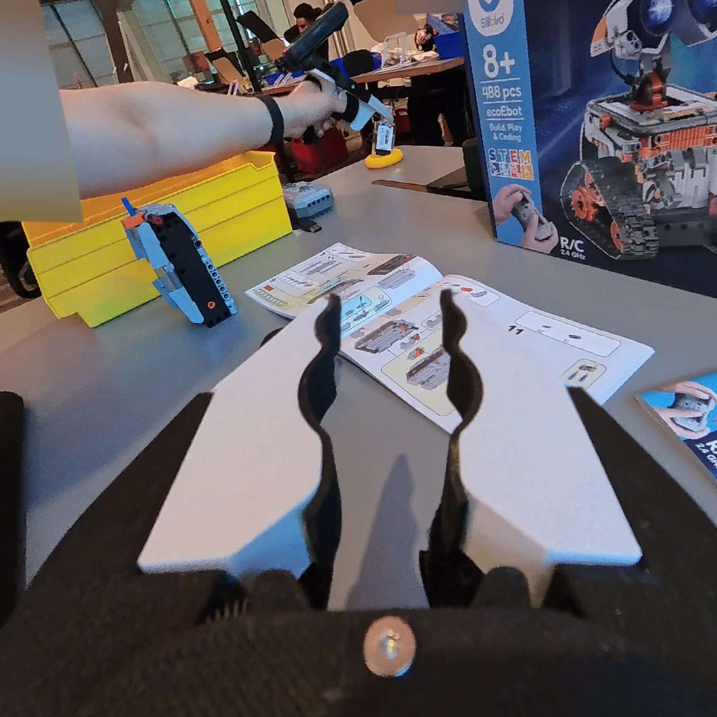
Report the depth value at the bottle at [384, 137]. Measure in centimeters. 74.5
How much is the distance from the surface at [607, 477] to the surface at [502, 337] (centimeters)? 4.4
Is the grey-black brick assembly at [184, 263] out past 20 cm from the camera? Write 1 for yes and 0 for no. 1
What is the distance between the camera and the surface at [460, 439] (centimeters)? 8.1
